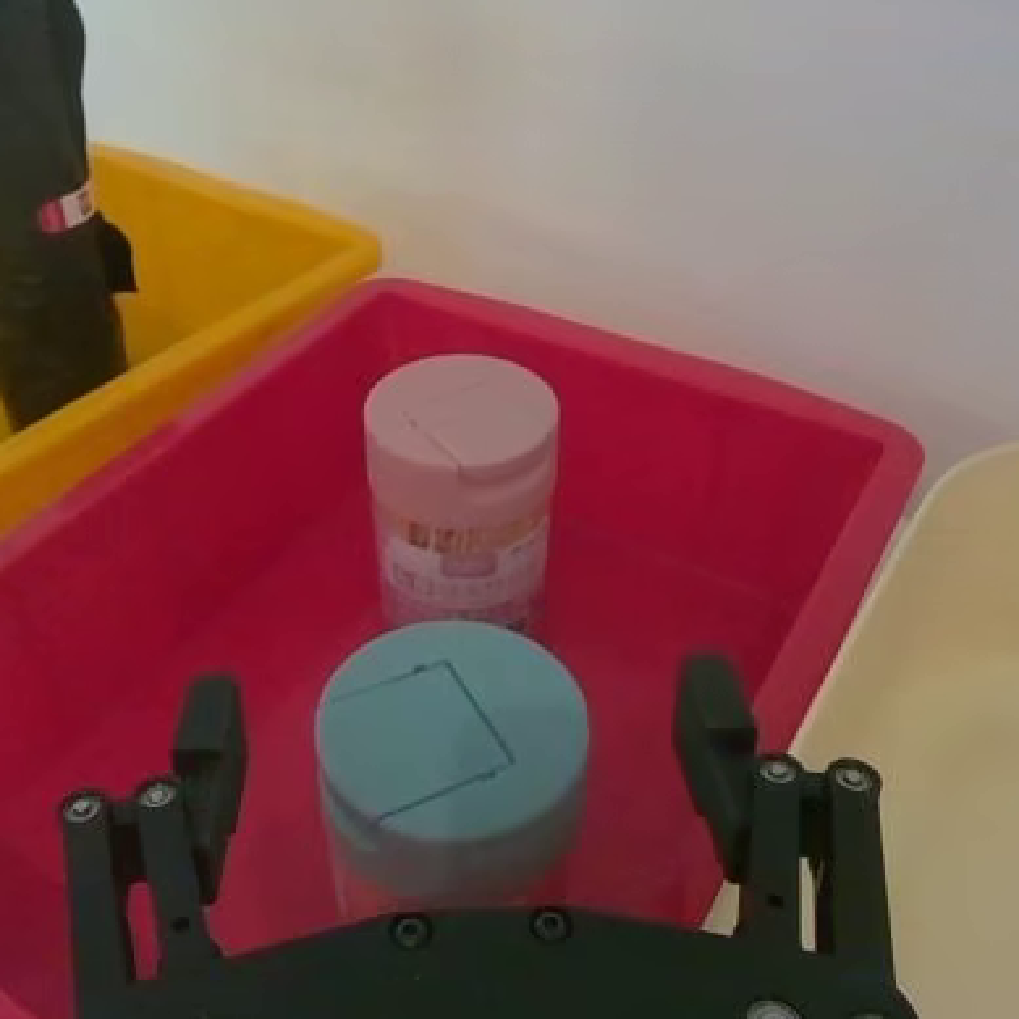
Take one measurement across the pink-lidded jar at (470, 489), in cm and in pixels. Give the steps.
Actual span: about 4.5 cm
Edge pixels: (371, 487), (555, 491)
Span in pixels = sqrt((555 - 371)^2 + (491 - 487)^2) = 184 px
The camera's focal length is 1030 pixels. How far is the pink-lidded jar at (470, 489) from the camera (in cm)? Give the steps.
Distance = focal length * actual span / span in pixels = 1030 * 4.5 / 184 = 25.2 cm
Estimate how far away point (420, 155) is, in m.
0.410
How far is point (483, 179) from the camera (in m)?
0.397
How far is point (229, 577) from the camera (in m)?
0.304
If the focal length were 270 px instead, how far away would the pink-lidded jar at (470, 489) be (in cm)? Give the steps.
Distance = focal length * actual span / span in pixels = 270 * 4.5 / 184 = 6.6 cm
